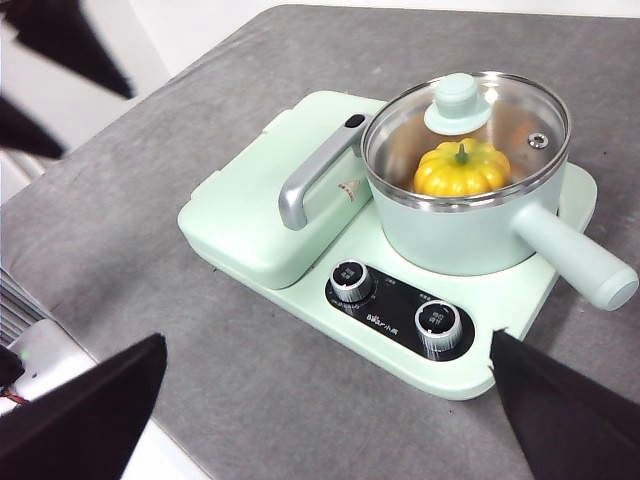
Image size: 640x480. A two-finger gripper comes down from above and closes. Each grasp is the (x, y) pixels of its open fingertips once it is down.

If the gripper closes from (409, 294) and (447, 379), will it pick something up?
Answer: No

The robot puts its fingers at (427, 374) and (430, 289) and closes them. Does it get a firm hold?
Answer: No

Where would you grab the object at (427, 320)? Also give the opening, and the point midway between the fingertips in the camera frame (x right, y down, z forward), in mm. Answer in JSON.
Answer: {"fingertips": [[404, 333], [477, 324]], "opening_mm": 55, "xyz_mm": [86, 70, 345]}

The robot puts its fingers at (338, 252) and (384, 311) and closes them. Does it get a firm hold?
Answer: Yes

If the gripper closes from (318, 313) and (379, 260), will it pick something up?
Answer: No

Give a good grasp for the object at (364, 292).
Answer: [[331, 260], [370, 315]]

